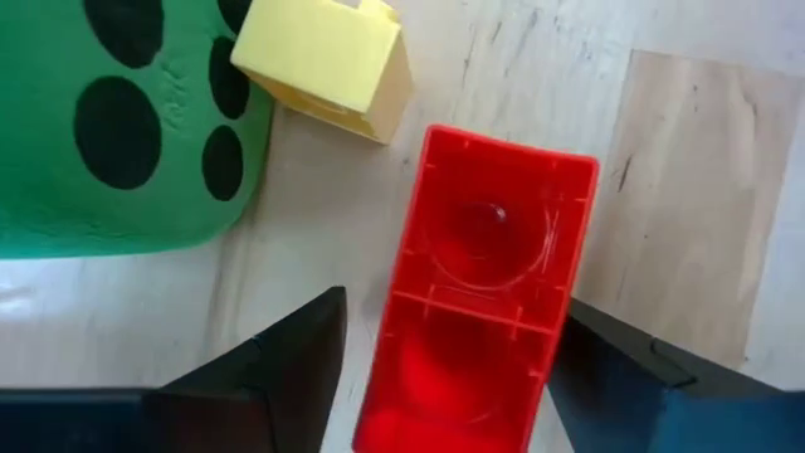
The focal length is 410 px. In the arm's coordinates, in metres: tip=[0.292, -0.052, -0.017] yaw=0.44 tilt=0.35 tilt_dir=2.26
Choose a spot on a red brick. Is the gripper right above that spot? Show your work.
Red brick: at (484, 302)
Going straight down, the gripper lands at: (443, 301)
Error right in the picture ≈ 0.008 m
Error up in the picture ≈ 0.004 m
Picture right, in the arm's axes = (cos(yaw), sin(yaw)) = (cos(0.44), sin(0.44)) = (0.905, 0.426)
Picture up, in the arm's axes = (-sin(yaw), cos(yaw)) = (-0.426, 0.905)
Move = error right · picture right + error up · picture up = 0.008 · (0.905, 0.426) + 0.004 · (-0.426, 0.905) = (0.006, 0.007) m
Target = tip + move = (0.292, -0.052) + (0.006, 0.007) = (0.298, -0.045) m
Distance to move = √(0.006² + 0.007²) = 0.009 m
Lined up (within 0.02 m)? 0.009 < 0.02, so yes
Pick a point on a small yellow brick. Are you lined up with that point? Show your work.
Small yellow brick: at (330, 61)
Going straight down, the gripper lands at: (443, 301)
Error right in the picture ≈ -0.023 m
Error up in the picture ≈ 0.053 m
Picture right, in the arm's axes = (cos(yaw), sin(yaw)) = (cos(0.44), sin(0.44)) = (0.905, 0.426)
Picture up, in the arm's axes = (-sin(yaw), cos(yaw)) = (-0.426, 0.905)
Move = error right · picture right + error up · picture up = -0.023 · (0.905, 0.426) + 0.053 · (-0.426, 0.905) = (-0.043, 0.038) m
Target = tip + move = (0.292, -0.052) + (-0.043, 0.038) = (0.249, -0.014) m
Distance to move = √((-0.043)² + 0.038²) = 0.057 m
Lined up (within 0.02 m)? 0.057 ≥ 0.02, so no
